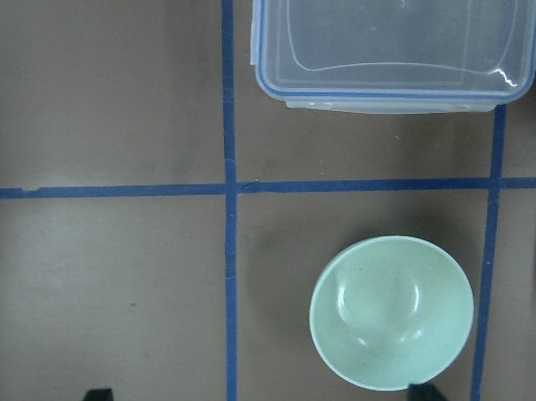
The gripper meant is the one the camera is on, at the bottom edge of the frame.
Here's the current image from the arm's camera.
Would moving the gripper 60 cm in its pointing direction leave it still before the green bowl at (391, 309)?
[a] No [b] Yes
[a]
In the photo, does the green bowl appear to the left of the hand?
[a] Yes [b] No
[b]
